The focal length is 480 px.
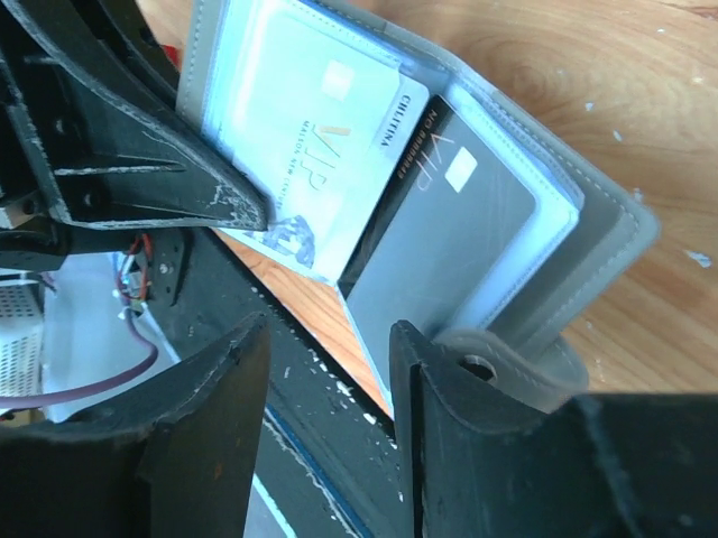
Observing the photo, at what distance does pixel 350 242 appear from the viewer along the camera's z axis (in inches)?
6.96

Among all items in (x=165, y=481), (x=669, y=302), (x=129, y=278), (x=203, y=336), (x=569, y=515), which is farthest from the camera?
(x=129, y=278)

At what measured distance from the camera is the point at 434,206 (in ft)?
0.48

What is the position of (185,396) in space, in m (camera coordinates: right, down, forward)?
(-0.031, 0.023, 0.085)

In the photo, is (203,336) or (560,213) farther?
(203,336)

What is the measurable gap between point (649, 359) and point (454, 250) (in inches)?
3.12

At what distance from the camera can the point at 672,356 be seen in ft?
0.51

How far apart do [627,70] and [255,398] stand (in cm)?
15.3

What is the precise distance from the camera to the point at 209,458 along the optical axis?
85 millimetres

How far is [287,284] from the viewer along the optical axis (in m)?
0.30

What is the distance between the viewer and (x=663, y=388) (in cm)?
15.8

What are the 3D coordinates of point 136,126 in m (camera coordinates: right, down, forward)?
(-0.080, -0.051, 0.169)

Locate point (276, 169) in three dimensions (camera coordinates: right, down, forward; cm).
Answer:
(-2.9, -3.5, 17.1)

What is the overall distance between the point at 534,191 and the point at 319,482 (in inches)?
9.23

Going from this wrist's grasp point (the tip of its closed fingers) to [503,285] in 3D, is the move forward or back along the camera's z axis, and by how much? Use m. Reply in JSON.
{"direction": "back", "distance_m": 0.024}

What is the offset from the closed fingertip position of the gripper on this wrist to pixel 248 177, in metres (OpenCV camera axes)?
(-0.031, -0.051, 0.028)

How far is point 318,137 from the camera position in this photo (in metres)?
0.16

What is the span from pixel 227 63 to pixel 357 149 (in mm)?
51

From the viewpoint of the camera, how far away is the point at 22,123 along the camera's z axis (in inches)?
6.40

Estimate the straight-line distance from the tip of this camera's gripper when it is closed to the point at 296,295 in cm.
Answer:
14.4

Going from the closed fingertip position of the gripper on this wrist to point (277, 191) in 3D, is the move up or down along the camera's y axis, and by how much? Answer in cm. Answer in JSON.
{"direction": "up", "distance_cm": 4.6}

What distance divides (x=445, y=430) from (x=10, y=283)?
842 mm

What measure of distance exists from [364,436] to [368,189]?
0.504ft

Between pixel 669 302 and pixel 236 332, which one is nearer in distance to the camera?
pixel 236 332

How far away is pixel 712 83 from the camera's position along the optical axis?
141 mm

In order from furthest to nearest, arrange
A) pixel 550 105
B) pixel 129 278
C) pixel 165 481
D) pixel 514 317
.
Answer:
pixel 129 278
pixel 550 105
pixel 514 317
pixel 165 481

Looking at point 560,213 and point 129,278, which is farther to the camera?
point 129,278
